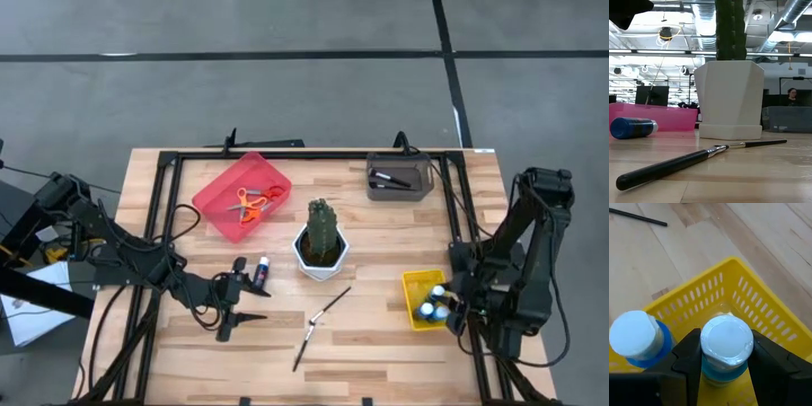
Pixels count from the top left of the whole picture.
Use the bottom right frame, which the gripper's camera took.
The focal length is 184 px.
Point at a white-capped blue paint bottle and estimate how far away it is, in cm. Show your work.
Pixel: (725, 344)
Edges: (702, 350), (752, 348)
Size in pixels = √((752 - 702)² + (350 - 348)²) = 50 px
True size ≈ 2.4 cm
Distance from the camera = focal length · true size / size in pixels = 184 · 2.4 / 50 = 8.8 cm
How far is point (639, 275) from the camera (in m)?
0.241
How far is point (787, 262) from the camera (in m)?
0.242
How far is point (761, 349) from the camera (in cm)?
7.8
